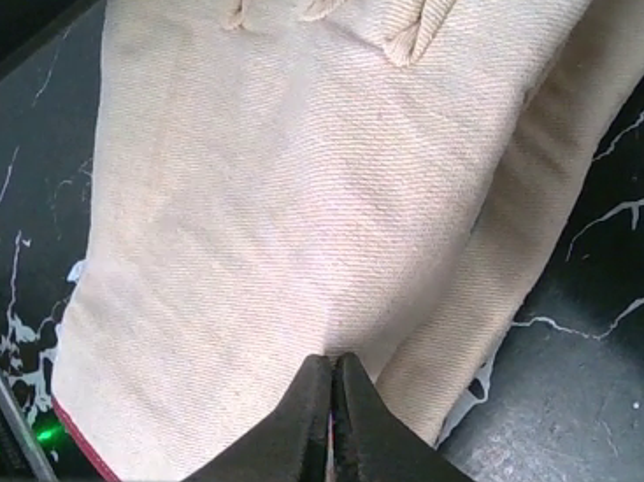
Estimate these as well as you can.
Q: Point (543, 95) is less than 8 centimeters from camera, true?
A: No.
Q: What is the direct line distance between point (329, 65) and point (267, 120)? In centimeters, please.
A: About 2.4 centimeters.
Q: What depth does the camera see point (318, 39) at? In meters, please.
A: About 0.168 meters.
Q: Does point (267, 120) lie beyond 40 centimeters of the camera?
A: No.
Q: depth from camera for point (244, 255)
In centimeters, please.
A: About 17.4 centimeters.
